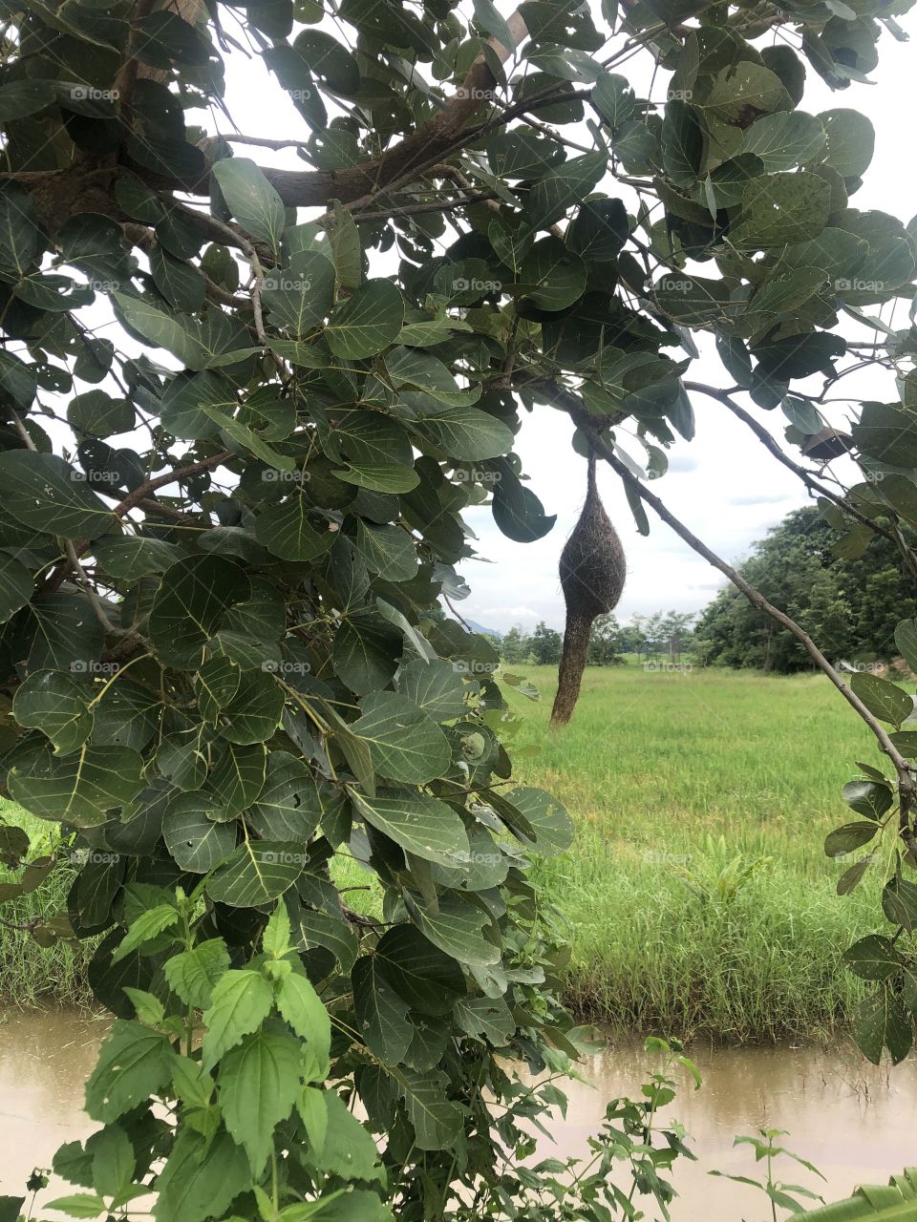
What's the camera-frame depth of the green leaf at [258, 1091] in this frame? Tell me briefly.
Close to 31.0 inches.
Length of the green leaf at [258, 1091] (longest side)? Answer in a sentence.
I'd guess 3.9 inches.
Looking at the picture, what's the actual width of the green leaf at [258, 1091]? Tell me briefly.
2.2 inches
